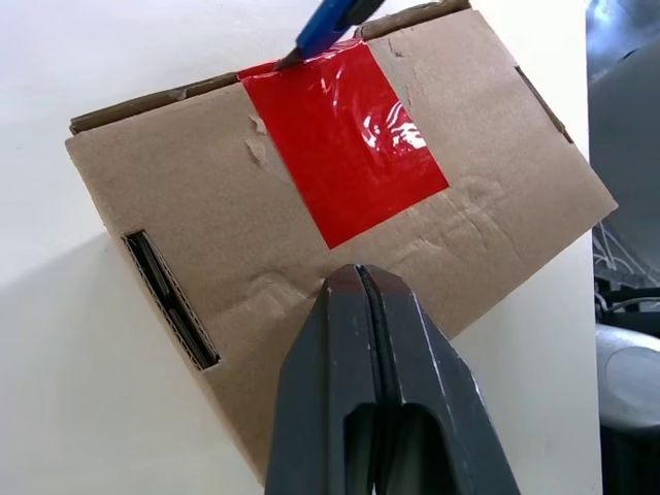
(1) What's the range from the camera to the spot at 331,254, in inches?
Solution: 3.9 in
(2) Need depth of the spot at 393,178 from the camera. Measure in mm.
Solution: 110 mm
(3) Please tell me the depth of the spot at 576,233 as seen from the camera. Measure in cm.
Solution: 12.1 cm
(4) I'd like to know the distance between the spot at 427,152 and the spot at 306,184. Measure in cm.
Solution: 3.7 cm
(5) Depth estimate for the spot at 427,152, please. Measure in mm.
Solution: 115 mm
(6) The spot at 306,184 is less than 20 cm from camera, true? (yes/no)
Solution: Yes
